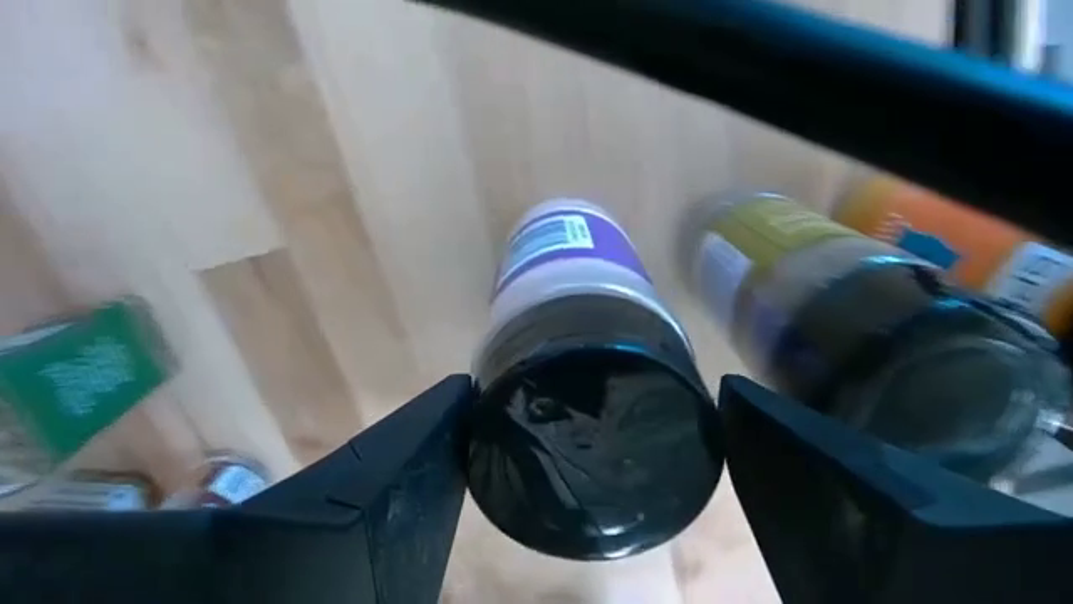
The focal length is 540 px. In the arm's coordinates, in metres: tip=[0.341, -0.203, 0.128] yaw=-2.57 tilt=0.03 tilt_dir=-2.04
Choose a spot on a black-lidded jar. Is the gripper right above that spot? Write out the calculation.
Black-lidded jar: pixel (594, 468)
Spot straight below the gripper: (599, 396)
Gap right in the picture ≈ -0.002 m
Gap up in the picture ≈ -0.003 m
Picture right, in the arm's axes = (cos(yaw), sin(yaw)) = (cos(-2.57), sin(-2.57)) = (-0.841, -0.541)
Picture up, in the arm's axes = (-sin(yaw), cos(yaw)) = (0.541, -0.841)
Move = gap right × picture right + gap up × picture up = -0.002 × (-0.841, -0.541) + (-0.003) × (0.541, -0.841) = (0.000, 0.004) m
Target = tip + move = (0.341, -0.203) + (0.000, 0.004) = (0.341, -0.199) m
Distance to move = √(0.000² + 0.004²) = 0.004 m
Lined up (within 0.02 m)? 0.004 < 0.02, so yes
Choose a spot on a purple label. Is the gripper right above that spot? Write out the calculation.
Purple label: pixel (567, 234)
Spot straight below the gripper: (599, 396)
Gap right in the picture ≈ -0.003 m
Gap up in the picture ≈ 0.022 m
Picture right, in the arm's axes = (cos(yaw), sin(yaw)) = (cos(-2.57), sin(-2.57)) = (-0.841, -0.541)
Picture up, in the arm's axes = (-sin(yaw), cos(yaw)) = (0.541, -0.841)
Move = gap right × picture right + gap up × picture up = -0.003 × (-0.841, -0.541) + 0.022 × (0.541, -0.841) = (0.014, -0.017) m
Target = tip + move = (0.341, -0.203) + (0.014, -0.017) = (0.355, -0.220) m
Distance to move = √(0.014² + (-0.017)²) = 0.022 m
Lined up (within 0.02 m)? 0.022 ≥ 0.02, so no
